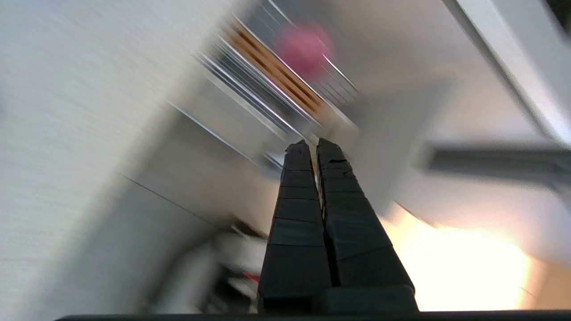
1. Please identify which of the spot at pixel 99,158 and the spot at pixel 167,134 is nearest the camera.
The spot at pixel 99,158.
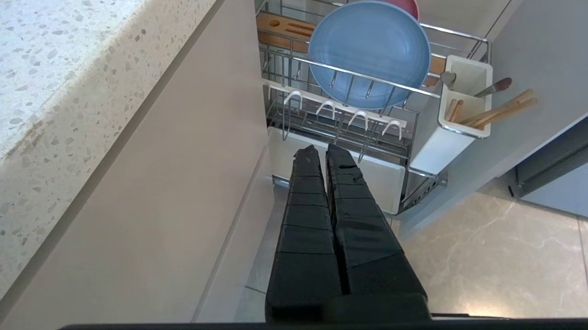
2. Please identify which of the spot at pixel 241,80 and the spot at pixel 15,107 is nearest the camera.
The spot at pixel 15,107.
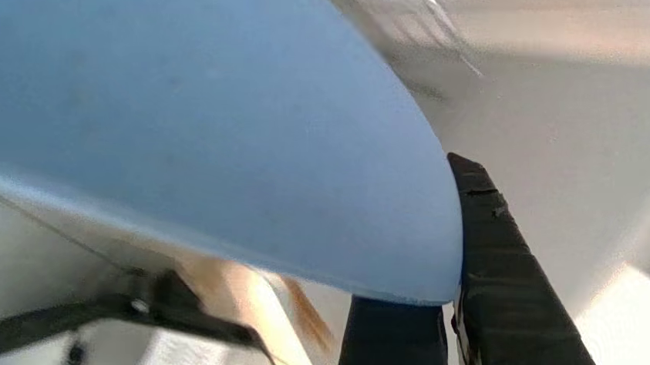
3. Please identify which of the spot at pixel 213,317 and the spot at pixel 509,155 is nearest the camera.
The spot at pixel 509,155.
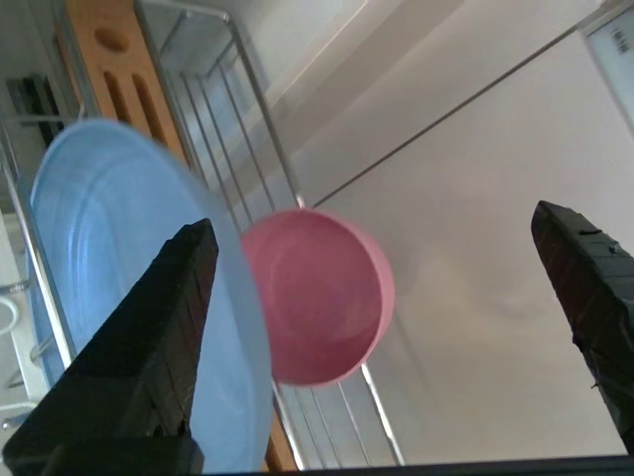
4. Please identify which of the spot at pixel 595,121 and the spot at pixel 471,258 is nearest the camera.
The spot at pixel 595,121.
